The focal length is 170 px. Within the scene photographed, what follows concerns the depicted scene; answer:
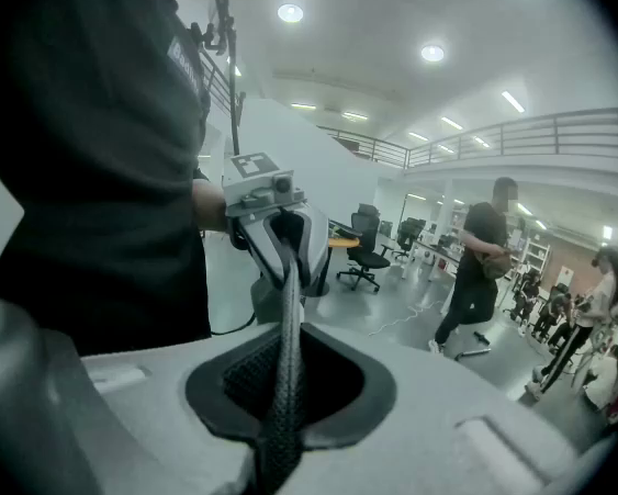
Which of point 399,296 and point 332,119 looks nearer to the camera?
point 399,296

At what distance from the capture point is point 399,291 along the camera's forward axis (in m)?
2.243

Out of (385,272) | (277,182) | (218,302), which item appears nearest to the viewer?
(277,182)

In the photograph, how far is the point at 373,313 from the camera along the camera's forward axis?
1.698 meters

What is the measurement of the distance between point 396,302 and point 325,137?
3.685 meters

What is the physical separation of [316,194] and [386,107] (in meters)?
5.004

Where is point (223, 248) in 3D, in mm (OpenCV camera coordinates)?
(-1526, 29, 2732)

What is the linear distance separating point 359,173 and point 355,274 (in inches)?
110.66

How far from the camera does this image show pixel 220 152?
2.930 metres

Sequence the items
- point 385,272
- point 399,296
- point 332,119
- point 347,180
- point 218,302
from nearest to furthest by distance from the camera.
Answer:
1. point 218,302
2. point 399,296
3. point 385,272
4. point 347,180
5. point 332,119

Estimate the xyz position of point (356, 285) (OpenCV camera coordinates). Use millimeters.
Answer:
(619, 504, 2117)

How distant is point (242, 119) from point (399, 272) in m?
4.829

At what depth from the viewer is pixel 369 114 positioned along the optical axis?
18.672ft

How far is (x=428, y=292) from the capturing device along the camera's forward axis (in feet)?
7.600

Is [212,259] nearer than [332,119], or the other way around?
[212,259]

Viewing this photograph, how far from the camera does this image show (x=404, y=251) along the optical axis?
387.6cm

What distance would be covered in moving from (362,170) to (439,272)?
3071 millimetres

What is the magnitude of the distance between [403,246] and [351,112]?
6.270 metres

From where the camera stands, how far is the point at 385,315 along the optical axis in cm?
168.4

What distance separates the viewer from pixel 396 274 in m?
2.831

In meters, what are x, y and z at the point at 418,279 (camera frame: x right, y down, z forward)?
(2.018, 0.595, 2.751)

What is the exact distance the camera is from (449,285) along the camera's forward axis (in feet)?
8.669
